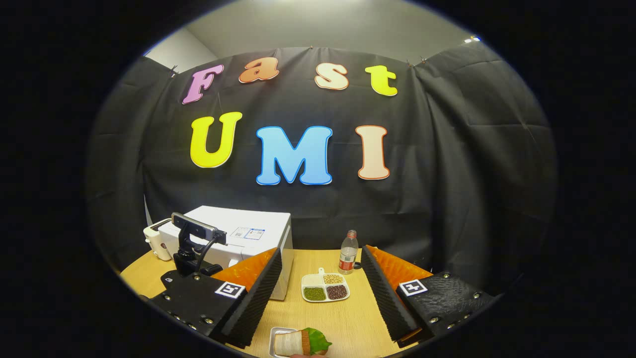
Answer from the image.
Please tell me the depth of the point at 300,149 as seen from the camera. Roughly 68.6 centimeters.
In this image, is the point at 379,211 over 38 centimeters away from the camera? Yes
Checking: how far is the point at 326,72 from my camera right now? It's 66.2 centimeters away.
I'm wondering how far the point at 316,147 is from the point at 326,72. That's roughly 49.7 centimeters.
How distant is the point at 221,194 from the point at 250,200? I get 15.6 centimeters.
